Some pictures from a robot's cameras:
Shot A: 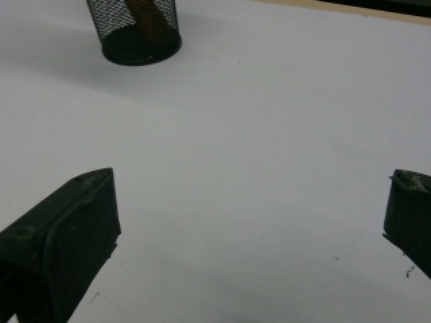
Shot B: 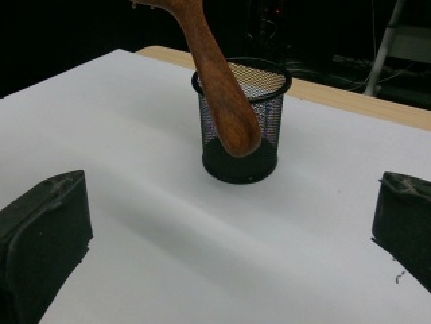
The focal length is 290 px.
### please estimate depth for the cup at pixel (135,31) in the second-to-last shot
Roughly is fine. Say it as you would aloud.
two hundred sixty-four millimetres

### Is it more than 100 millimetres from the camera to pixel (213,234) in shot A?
yes

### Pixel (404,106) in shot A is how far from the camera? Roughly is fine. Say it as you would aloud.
two hundred thirty-three millimetres

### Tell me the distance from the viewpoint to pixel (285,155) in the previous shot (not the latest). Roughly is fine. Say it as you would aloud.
two hundred two millimetres

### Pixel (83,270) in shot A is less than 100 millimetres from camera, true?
yes

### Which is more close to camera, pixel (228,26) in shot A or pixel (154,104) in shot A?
pixel (154,104) in shot A

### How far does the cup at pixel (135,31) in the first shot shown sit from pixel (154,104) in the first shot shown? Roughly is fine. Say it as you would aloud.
seventy-five millimetres

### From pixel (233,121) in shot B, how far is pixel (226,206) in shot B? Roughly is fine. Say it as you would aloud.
one hundred twelve millimetres

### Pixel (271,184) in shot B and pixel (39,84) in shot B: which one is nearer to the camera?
pixel (271,184) in shot B

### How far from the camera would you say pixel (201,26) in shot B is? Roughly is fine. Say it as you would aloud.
one hundred eighty-five millimetres

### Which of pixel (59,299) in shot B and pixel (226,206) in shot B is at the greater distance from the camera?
pixel (226,206) in shot B

